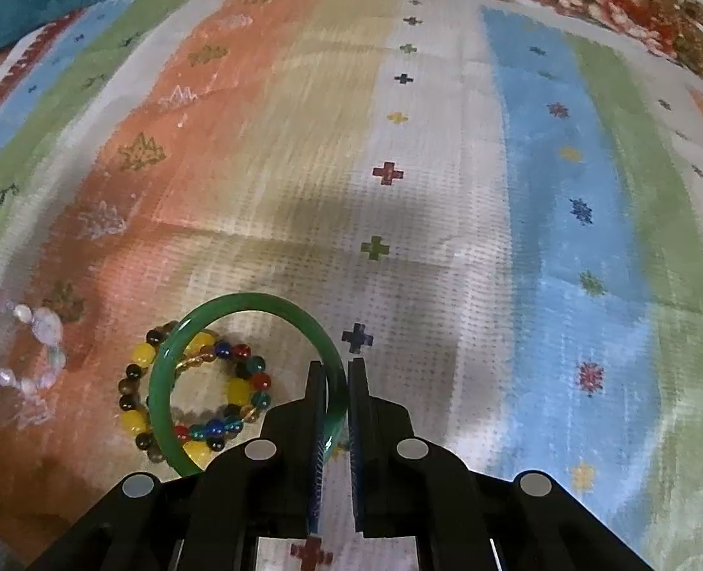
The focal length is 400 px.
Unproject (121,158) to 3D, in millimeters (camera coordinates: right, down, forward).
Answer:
(-181, -100, 261)

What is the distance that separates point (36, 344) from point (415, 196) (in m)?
0.266

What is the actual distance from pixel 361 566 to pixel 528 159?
0.283 m

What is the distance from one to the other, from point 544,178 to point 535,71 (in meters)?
0.161

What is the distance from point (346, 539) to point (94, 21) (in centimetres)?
68.5

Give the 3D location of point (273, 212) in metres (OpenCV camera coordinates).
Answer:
(-0.049, -0.046, 0.241)

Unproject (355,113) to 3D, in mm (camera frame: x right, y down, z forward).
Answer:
(4, -131, 281)

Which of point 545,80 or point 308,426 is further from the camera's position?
point 545,80

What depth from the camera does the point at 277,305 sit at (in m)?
0.129

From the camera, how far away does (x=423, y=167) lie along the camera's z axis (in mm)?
257

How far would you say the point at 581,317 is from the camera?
0.209m

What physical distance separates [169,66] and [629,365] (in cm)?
45.6

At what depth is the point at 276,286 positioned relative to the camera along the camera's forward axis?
0.218 meters

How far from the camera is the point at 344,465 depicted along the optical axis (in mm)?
176

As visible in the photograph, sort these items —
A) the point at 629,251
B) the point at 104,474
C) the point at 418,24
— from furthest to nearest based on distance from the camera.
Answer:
1. the point at 418,24
2. the point at 629,251
3. the point at 104,474

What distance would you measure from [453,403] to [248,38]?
14.80 inches

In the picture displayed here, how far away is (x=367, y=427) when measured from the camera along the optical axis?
0.288 feet

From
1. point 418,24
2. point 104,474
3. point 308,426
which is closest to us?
point 308,426

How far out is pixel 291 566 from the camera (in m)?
0.150

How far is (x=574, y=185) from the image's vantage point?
255 millimetres

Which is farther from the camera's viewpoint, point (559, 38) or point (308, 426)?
point (559, 38)

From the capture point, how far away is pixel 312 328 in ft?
0.413

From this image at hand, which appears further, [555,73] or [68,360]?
[555,73]
